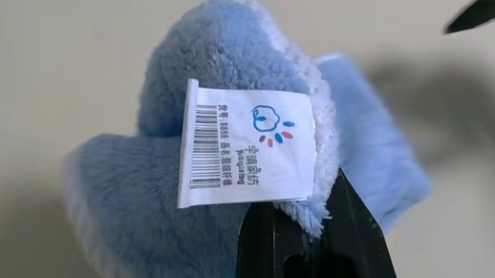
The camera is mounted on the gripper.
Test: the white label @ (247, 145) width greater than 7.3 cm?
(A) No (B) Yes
A
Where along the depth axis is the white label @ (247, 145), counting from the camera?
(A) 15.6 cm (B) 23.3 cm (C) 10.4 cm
C
